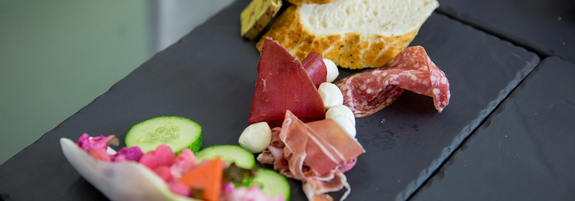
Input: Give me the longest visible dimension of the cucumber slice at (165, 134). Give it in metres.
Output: about 0.042m
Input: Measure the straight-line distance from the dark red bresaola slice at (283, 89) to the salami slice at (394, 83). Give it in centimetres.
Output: about 6.8cm
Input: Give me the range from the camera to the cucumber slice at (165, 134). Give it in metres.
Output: about 0.268m
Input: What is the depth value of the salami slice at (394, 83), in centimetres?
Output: about 29.2cm
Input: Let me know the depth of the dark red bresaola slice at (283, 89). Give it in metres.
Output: about 0.280m
